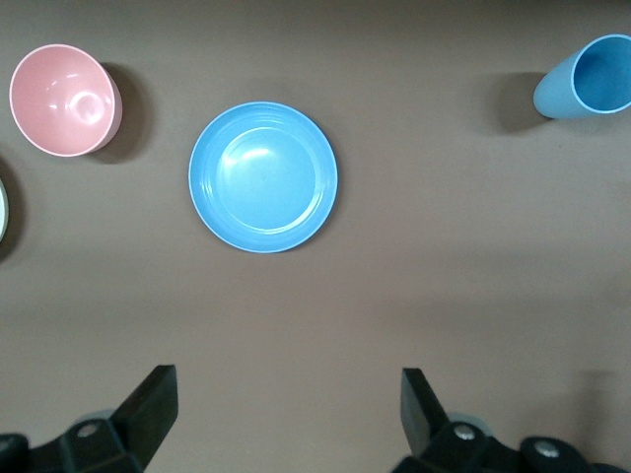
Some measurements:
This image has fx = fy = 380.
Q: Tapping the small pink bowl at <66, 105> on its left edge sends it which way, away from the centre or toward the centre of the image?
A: toward the centre
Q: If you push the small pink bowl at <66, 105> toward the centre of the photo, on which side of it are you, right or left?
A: left
